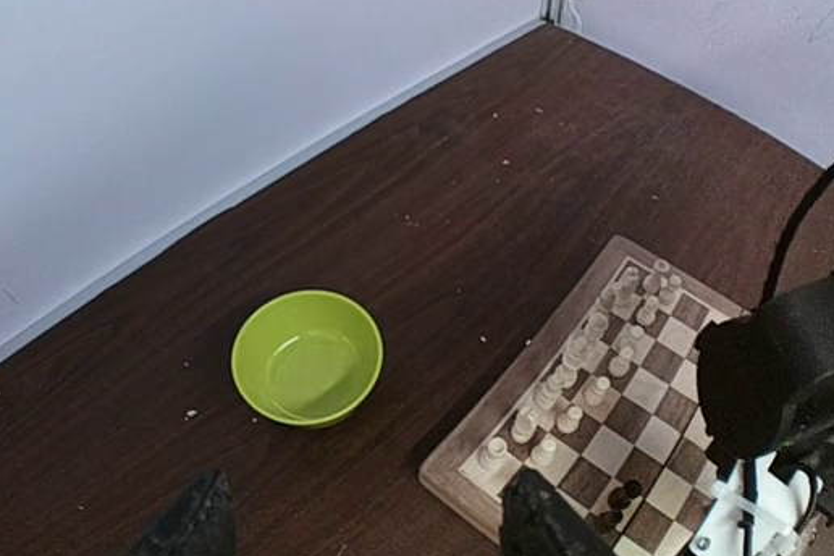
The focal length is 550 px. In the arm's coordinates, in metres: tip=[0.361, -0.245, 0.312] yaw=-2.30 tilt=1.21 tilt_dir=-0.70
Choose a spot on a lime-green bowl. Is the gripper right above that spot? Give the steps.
Lime-green bowl: pixel (307, 353)
Going straight down, the gripper lands: below the picture
Error right in the picture ≈ -0.071 m
Error up in the picture ≈ 0.198 m
Picture right, in the arm's axes = (cos(yaw), sin(yaw)) = (cos(-2.30), sin(-2.30)) = (-0.666, -0.746)
Picture up, in the arm's axes = (-sin(yaw), cos(yaw)) = (0.746, -0.666)
Move = error right · picture right + error up · picture up = -0.071 · (-0.666, -0.746) + 0.198 · (0.746, -0.666) = (0.195, -0.079) m
Goal = tip + move = (0.361, -0.245) + (0.195, -0.079) = (0.556, -0.324) m
Length of the move = √(0.195² + (-0.079)²) = 0.210 m
Lined up (within 0.02 m)? 0.210 ≥ 0.02, so no
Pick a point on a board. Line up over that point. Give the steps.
Board: pixel (645, 435)
Going straight down, the gripper lands: below the picture
Error right in the picture ≈ 0.184 m
Error up in the picture ≈ 0.102 m
Picture right, in the arm's axes = (cos(yaw), sin(yaw)) = (cos(-2.30), sin(-2.30)) = (-0.666, -0.746)
Picture up, in the arm's axes = (-sin(yaw), cos(yaw)) = (0.746, -0.666)
Move = error right · picture right + error up · picture up = 0.184 · (-0.666, -0.746) + 0.102 · (0.746, -0.666) = (-0.046, -0.205) m
Goal = tip + move = (0.361, -0.245) + (-0.046, -0.205) = (0.315, -0.450) m
Length of the move = √((-0.046)² + (-0.205)²) = 0.210 m
Lined up already (within 0.02 m)? 0.210 ≥ 0.02, so no
